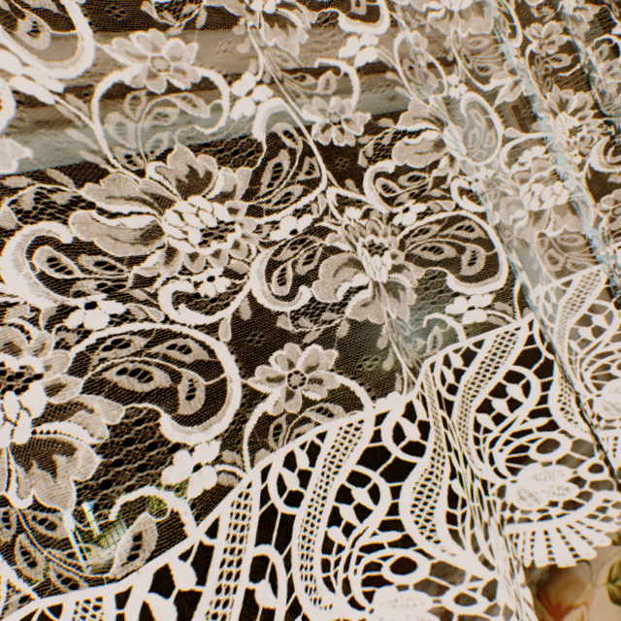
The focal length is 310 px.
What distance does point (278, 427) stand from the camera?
18.2 meters

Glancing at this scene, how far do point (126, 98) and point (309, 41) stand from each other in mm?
373

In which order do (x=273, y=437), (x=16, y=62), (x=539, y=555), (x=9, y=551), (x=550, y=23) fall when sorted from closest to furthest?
(x=16, y=62), (x=539, y=555), (x=550, y=23), (x=273, y=437), (x=9, y=551)

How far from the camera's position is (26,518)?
907 inches

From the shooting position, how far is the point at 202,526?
1071 centimetres

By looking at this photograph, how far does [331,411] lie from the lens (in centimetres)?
1526

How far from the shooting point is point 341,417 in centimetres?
1536

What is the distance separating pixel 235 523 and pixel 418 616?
11.9 metres

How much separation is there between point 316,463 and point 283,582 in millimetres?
4846

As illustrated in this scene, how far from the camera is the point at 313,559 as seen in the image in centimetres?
739

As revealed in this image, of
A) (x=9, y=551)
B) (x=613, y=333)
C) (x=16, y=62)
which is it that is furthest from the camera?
(x=9, y=551)

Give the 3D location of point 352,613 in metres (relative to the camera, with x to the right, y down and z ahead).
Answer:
(0.09, 0.68, 0.69)

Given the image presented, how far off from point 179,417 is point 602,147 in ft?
146

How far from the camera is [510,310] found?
20828 millimetres

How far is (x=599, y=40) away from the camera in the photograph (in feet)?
3.86

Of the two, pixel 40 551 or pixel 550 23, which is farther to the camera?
pixel 40 551

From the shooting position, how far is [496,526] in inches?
25.5

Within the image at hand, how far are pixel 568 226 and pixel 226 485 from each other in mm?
15013

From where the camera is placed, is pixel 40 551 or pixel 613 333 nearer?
pixel 613 333

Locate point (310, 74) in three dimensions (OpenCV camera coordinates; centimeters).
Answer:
(0, -48, 63)

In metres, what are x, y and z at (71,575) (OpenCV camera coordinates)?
(-8.34, 9.25, 10.82)

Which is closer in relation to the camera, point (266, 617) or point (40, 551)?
point (266, 617)

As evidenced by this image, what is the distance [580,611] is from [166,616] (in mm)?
10623
